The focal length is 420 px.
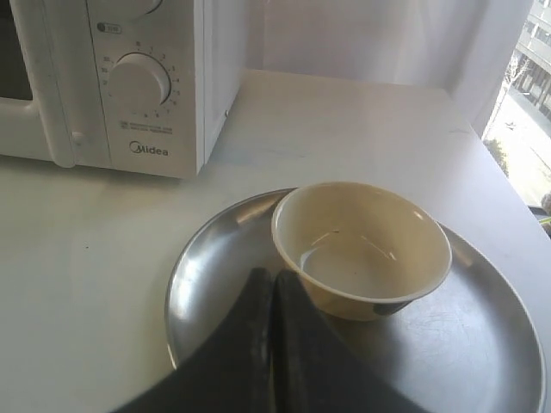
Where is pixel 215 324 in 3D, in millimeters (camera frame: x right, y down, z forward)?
(-40, 92, 290)

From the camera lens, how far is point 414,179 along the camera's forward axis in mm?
474

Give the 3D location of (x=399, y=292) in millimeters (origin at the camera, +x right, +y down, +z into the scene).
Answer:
(93, 76, 315)

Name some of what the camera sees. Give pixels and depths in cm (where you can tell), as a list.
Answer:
- window (525, 104)
- tray (215, 275): 32.6 cm
- bowl (361, 245): 35.5 cm

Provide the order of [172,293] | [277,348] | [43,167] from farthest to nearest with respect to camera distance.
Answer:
[43,167]
[172,293]
[277,348]

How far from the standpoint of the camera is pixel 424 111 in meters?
0.640

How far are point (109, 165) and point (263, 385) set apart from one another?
1.196 ft

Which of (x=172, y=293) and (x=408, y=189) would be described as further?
(x=408, y=189)

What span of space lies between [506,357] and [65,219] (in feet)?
1.170

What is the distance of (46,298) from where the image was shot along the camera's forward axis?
30.1 centimetres

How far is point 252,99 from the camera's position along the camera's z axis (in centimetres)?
62.6

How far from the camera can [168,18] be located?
313mm

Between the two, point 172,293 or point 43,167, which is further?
point 43,167

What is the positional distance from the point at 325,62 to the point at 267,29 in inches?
4.59

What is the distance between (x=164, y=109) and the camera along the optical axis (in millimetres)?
354

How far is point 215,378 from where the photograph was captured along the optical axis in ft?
0.220

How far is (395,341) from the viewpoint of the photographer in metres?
0.290

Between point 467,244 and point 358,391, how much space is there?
13.31 inches
